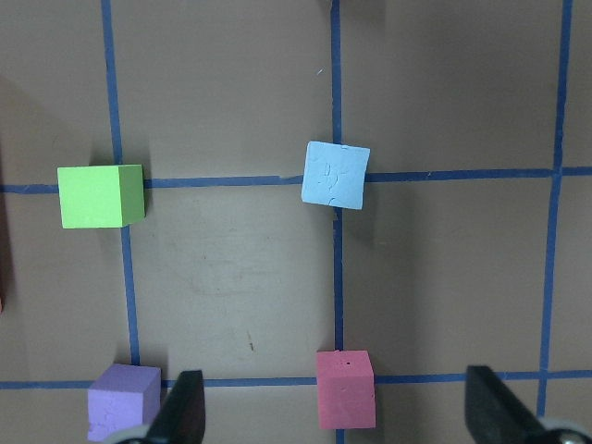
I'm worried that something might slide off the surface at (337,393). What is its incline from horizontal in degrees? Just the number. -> 2
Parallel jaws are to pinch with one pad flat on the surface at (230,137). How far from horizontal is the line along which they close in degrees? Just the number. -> 90
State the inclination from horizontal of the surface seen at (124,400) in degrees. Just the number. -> 7
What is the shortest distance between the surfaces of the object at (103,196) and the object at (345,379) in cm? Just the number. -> 25
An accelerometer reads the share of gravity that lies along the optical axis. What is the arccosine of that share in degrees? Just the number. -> 8
